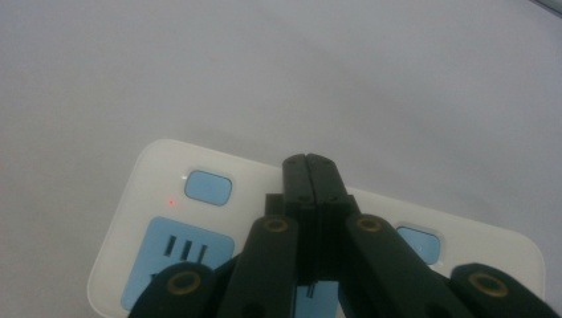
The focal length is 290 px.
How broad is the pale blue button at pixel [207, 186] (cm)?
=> 1.1 cm
